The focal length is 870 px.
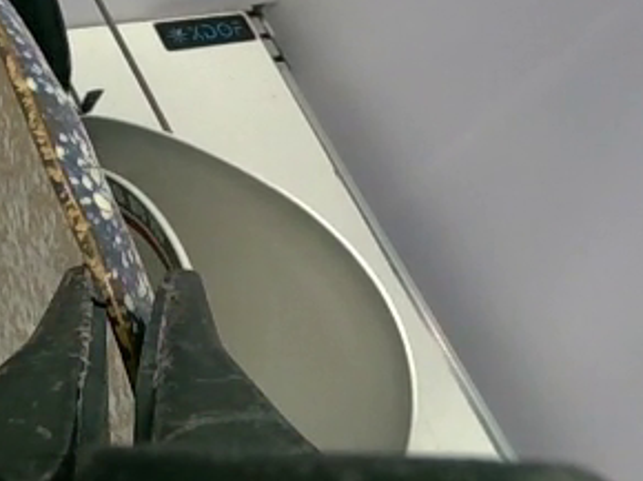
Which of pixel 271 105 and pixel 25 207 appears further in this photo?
pixel 271 105

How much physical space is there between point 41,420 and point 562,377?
0.738 m

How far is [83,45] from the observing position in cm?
74.0

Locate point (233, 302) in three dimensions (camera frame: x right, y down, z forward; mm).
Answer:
(-44, 31, 434)

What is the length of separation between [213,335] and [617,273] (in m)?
0.655

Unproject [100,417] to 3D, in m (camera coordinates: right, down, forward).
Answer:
(-0.022, 0.018, 0.085)

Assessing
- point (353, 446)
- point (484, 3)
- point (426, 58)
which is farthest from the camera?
point (426, 58)

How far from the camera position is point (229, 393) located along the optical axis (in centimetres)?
9.1

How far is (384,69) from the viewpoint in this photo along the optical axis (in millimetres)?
825

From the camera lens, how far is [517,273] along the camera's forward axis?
30.80 inches

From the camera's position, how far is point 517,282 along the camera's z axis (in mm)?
784

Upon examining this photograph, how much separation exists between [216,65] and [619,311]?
40.5 cm

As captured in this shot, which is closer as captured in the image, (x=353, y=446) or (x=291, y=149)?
(x=353, y=446)

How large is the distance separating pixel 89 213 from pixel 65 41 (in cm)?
33.5

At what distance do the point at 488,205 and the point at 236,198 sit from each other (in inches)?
15.72

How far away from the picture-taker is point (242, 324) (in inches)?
17.14

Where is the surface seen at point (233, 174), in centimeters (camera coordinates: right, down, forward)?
(-4.3, -3.3, 42.4)

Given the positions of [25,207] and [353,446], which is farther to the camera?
[353,446]

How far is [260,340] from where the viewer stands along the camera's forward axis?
436 millimetres

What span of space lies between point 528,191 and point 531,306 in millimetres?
101

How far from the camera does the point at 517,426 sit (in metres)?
0.821

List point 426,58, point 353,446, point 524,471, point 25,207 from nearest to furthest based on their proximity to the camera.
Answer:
point 524,471
point 25,207
point 353,446
point 426,58

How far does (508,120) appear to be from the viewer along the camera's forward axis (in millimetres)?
749
